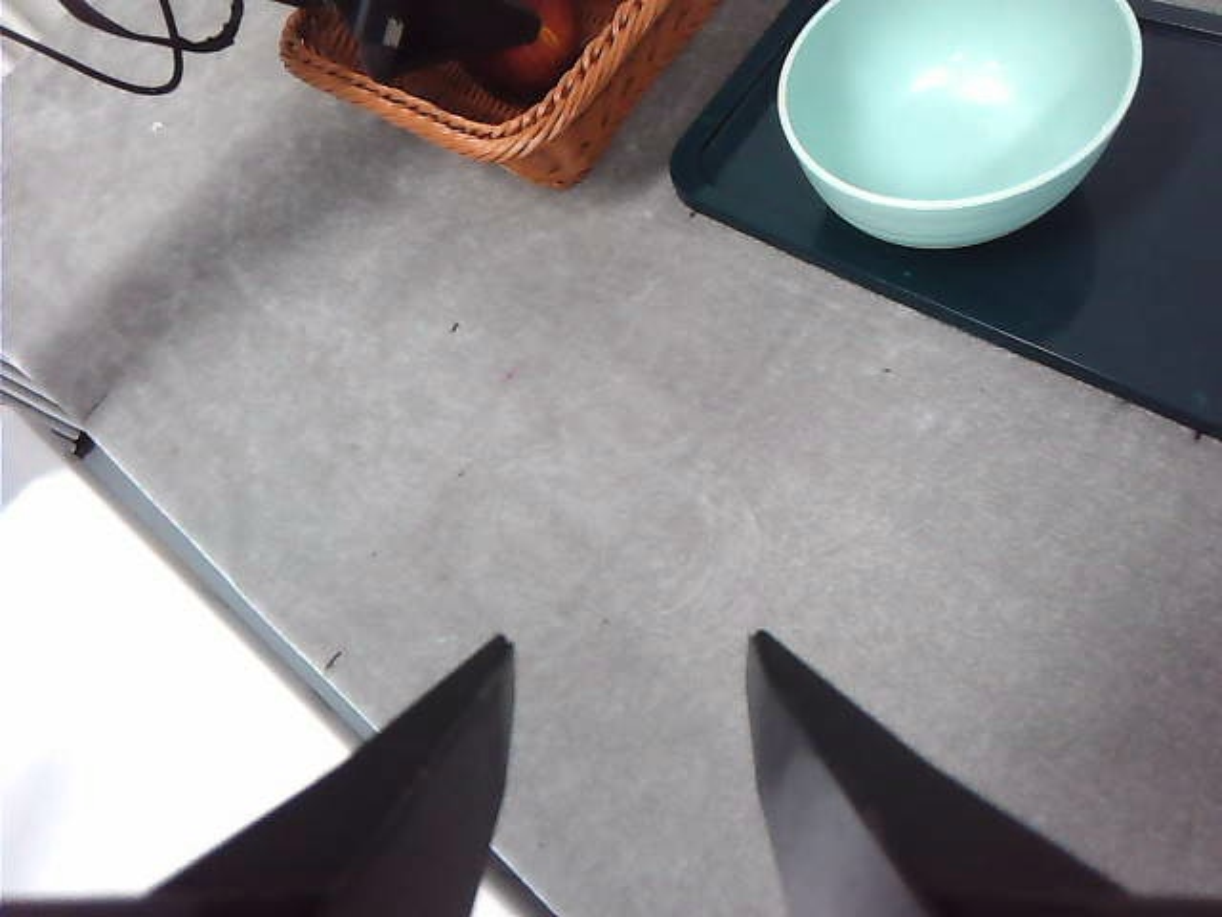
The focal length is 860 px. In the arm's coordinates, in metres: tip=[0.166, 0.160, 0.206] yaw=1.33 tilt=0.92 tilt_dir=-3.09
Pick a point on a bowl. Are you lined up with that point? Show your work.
Bowl: pixel (944, 123)
Going straight down, the gripper lands at: (826, 806)
Offset right in the picture ≈ 0.078 m
Offset up in the picture ≈ 0.259 m
Picture right, in the arm's axes = (cos(yaw), sin(yaw)) = (cos(1.33), sin(1.33)) = (0.238, 0.971)
Picture up, in the arm's axes = (-sin(yaw), cos(yaw)) = (-0.971, 0.238)
Move = offset right * picture right + offset up * picture up = 0.078 * (0.238, 0.971) + 0.259 * (-0.971, 0.238) = (-0.233, 0.137) m
New position = tip + move = (0.166, 0.160) + (-0.233, 0.137) = (-0.067, 0.297) m
Distance to move = sqrt((-0.233)^2 + 0.137^2) = 0.270 m
Lined up (within 0.02 m)? 0.270 >= 0.02, so no
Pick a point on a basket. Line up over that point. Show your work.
Basket: pixel (548, 142)
Going straight down, the gripper lands at: (826, 806)
Offset right in the picture ≈ -0.076 m
Offset up in the picture ≈ 0.252 m
Picture right, in the arm's axes = (cos(yaw), sin(yaw)) = (cos(1.33), sin(1.33)) = (0.238, 0.971)
Picture up, in the arm's axes = (-sin(yaw), cos(yaw)) = (-0.971, 0.238)
Move = offset right * picture right + offset up * picture up = -0.076 * (0.238, 0.971) + 0.252 * (-0.971, 0.238) = (-0.263, -0.014) m
New position = tip + move = (0.166, 0.160) + (-0.263, -0.014) = (-0.097, 0.146) m
Distance to move = sqrt((-0.263)^2 + (-0.014)^2) = 0.263 m
Lined up before the move (within 0.02 m)? 0.263 >= 0.02, so no
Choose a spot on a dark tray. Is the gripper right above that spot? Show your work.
Dark tray: pixel (1104, 291)
Going straight down, the gripper lands at: (826, 806)
Offset right in the picture ≈ 0.118 m
Offset up in the picture ≈ 0.169 m
Picture right, in the arm's axes = (cos(yaw), sin(yaw)) = (cos(1.33), sin(1.33)) = (0.238, 0.971)
Picture up, in the arm's axes = (-sin(yaw), cos(yaw)) = (-0.971, 0.238)
Move = offset right * picture right + offset up * picture up = 0.118 * (0.238, 0.971) + 0.169 * (-0.971, 0.238) = (-0.136, 0.155) m
New position = tip + move = (0.166, 0.160) + (-0.136, 0.155) = (0.030, 0.315) m
Distance to move = sqrt((-0.136)^2 + 0.155^2) = 0.206 m
Lined up (within 0.02 m)? 0.206 >= 0.02, so no
